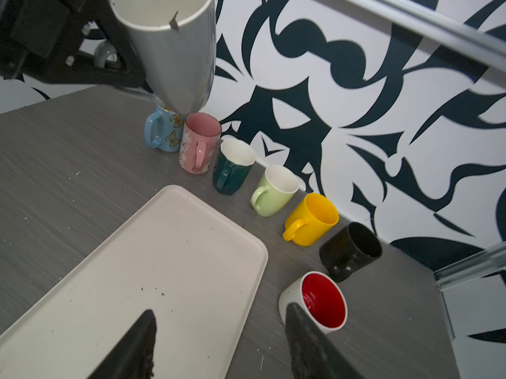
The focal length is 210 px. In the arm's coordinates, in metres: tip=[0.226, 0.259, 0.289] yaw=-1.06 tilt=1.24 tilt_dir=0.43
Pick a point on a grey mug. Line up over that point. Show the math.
Grey mug: at (177, 59)
Going straight down, the gripper lands at: (171, 378)
Gap right in the image ~ -0.045 m (measured in the arm's xy plane; from this camera angle, the point appears right of the landing spot)
Gap up in the image ~ 0.164 m
Image right, in the arm's axes = (cos(yaw), sin(yaw)) = (cos(-1.06), sin(-1.06)) = (0.489, -0.872)
Image up, in the arm's axes = (-sin(yaw), cos(yaw)) = (0.872, 0.489)
Move = gap right * image right + gap up * image up = -0.045 * (0.489, -0.872) + 0.164 * (0.872, 0.489) = (0.121, 0.119) m
New position = tip + move = (0.226, 0.259) + (0.121, 0.119) = (0.347, 0.378) m
Length of the move = sqrt(0.121**2 + 0.119**2) = 0.170 m
Already lined up (within 0.02 m)? 0.170 >= 0.02, so no
